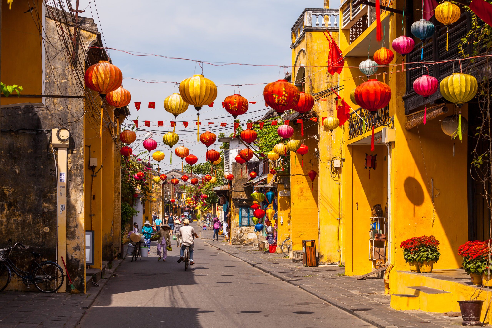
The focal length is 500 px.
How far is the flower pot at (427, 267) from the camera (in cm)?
1167.2
